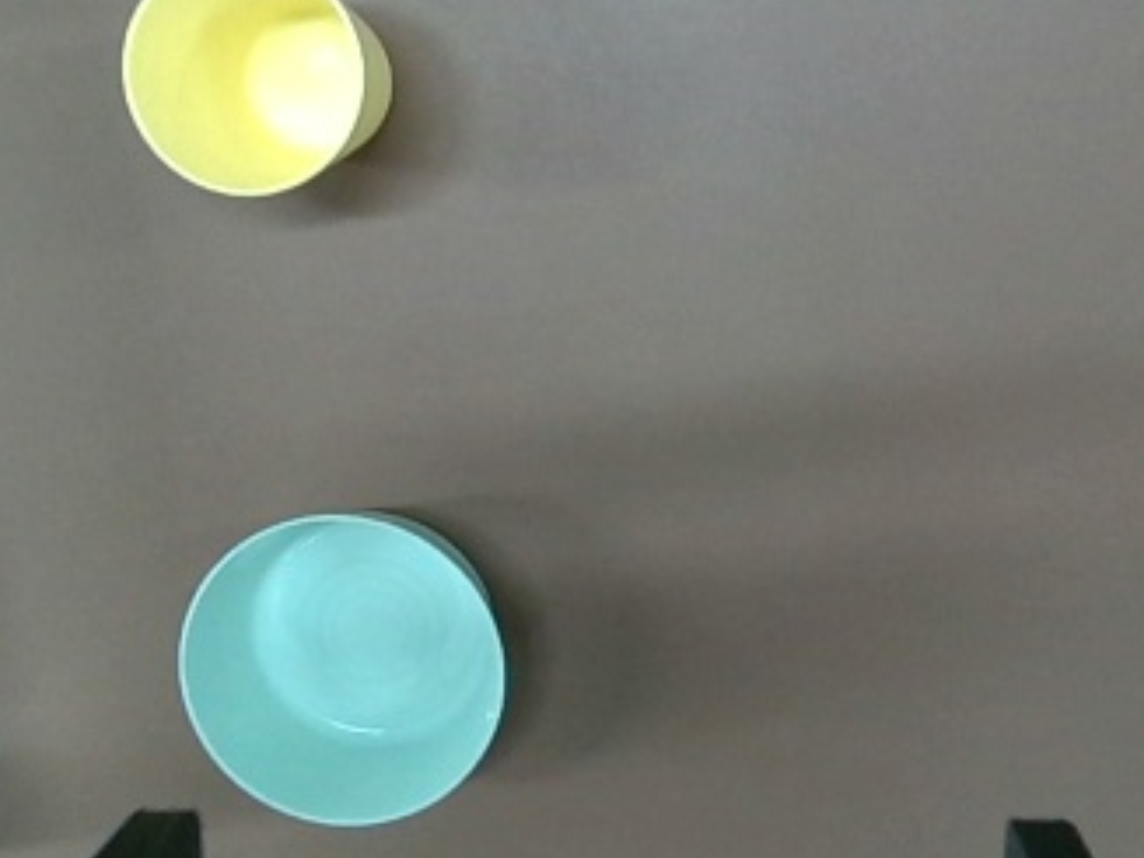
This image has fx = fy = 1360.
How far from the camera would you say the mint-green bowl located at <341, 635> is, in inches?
21.1 inches.
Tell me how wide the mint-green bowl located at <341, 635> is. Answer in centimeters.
11.9 centimeters.
